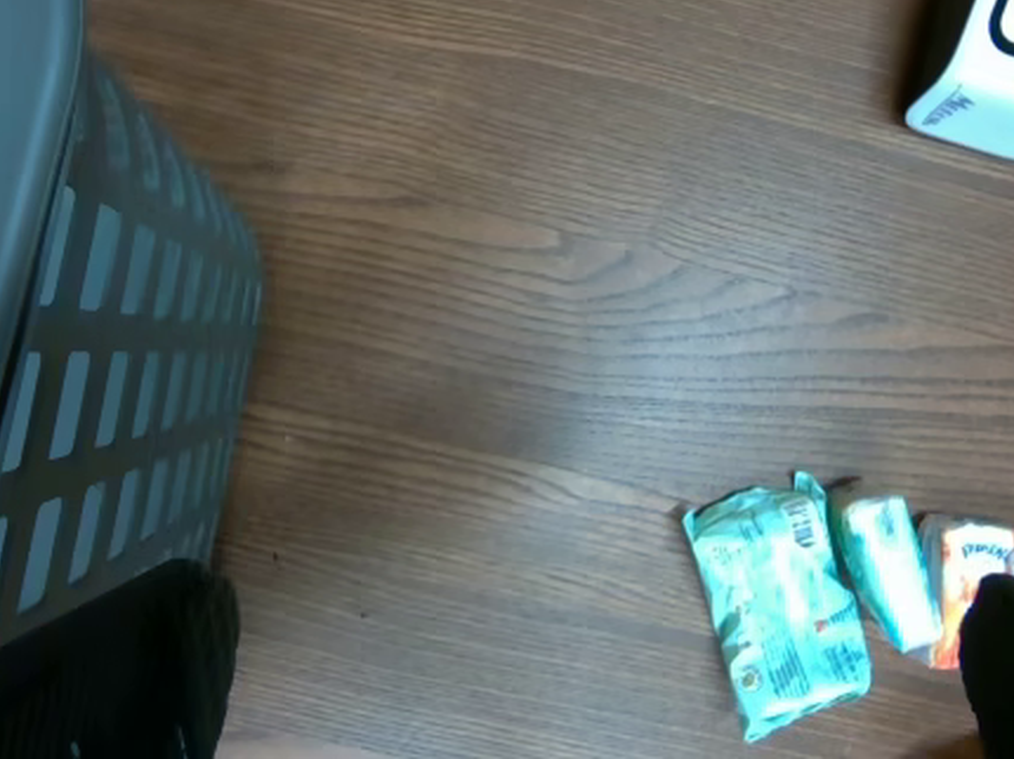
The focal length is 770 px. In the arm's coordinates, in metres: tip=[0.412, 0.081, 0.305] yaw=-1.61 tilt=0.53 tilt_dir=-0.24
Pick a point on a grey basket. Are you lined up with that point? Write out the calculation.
Grey basket: pixel (102, 418)
Spot straight below the gripper: (519, 434)
Offset right in the image ≈ -0.115 m
Offset up in the image ≈ 0.017 m
Image right, in the arm's axes = (cos(yaw), sin(yaw)) = (cos(-1.61), sin(-1.61)) = (-0.039, -0.999)
Image up, in the arm's axes = (-sin(yaw), cos(yaw)) = (0.999, -0.039)
Move = offset right * image right + offset up * image up = -0.115 * (-0.039, -0.999) + 0.017 * (0.999, -0.039) = (0.021, 0.114) m
Target = tip + move = (0.412, 0.081) + (0.021, 0.114) = (0.433, 0.195) m
Distance to move = sqrt(0.021^2 + 0.114^2) = 0.116 m
Lined up (within 0.02 m)? 0.116 >= 0.02, so no
